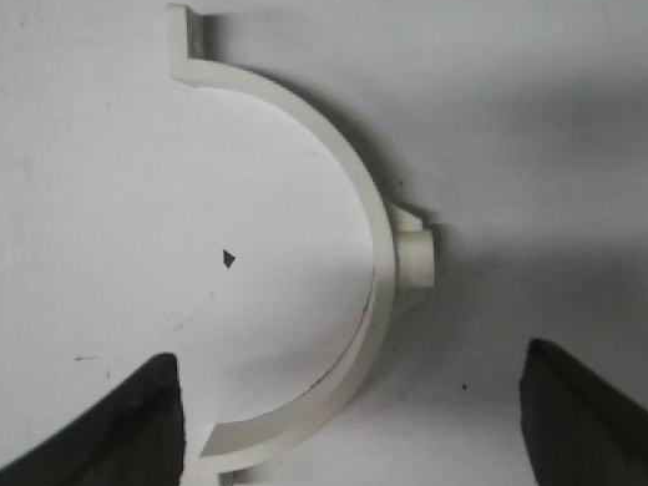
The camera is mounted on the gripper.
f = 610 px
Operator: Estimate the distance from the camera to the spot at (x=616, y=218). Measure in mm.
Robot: 194
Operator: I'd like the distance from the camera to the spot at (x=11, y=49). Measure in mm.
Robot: 195
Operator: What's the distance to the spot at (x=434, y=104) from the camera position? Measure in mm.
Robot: 191
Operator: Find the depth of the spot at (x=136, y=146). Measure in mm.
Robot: 196
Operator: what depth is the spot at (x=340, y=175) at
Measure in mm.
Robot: 194
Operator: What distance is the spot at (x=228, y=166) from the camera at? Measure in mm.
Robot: 196
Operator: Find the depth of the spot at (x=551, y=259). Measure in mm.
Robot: 196
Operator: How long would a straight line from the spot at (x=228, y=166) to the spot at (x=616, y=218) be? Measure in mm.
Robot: 125
